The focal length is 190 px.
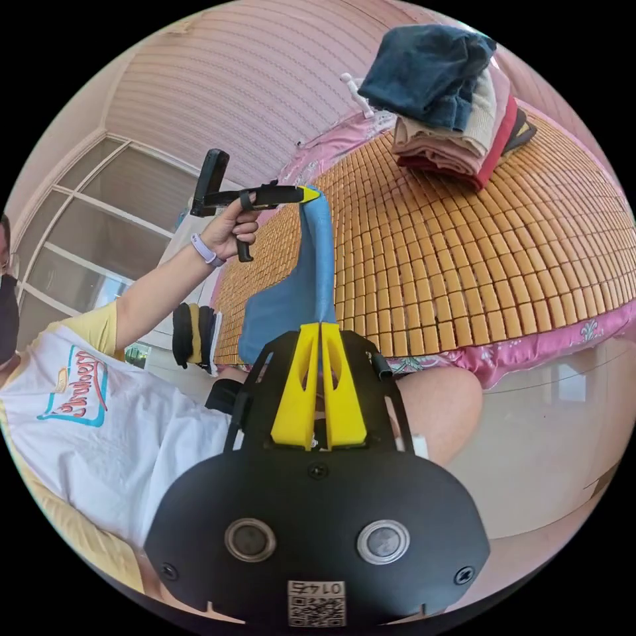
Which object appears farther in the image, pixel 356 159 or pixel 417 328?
pixel 356 159

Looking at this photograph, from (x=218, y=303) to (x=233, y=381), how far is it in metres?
0.712

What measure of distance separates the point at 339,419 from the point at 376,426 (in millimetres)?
14

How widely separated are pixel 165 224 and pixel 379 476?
2307 mm

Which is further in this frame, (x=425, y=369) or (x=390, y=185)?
(x=390, y=185)

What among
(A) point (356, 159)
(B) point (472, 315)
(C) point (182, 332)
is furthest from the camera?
(C) point (182, 332)

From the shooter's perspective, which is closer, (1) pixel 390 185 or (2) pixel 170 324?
(1) pixel 390 185

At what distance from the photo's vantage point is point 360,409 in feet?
0.219

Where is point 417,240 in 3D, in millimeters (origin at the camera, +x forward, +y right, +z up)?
(280, 171, 147)

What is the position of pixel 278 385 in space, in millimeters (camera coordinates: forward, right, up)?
(76, -18, -26)

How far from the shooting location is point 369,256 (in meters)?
0.349

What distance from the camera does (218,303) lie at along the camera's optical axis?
3.599 ft

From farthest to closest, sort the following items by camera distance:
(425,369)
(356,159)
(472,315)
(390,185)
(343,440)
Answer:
(356,159) → (390,185) → (425,369) → (472,315) → (343,440)

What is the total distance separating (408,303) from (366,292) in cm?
8.7

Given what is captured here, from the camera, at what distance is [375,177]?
0.413 m

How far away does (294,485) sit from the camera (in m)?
0.040

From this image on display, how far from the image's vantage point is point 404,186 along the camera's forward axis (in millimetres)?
330

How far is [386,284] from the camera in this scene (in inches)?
12.02

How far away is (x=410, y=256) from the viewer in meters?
0.285

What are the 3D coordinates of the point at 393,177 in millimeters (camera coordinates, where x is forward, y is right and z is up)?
(363, 188, 376)

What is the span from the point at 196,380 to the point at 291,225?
1.485m

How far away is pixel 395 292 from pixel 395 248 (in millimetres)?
92

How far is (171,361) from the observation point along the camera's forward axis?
1220 millimetres
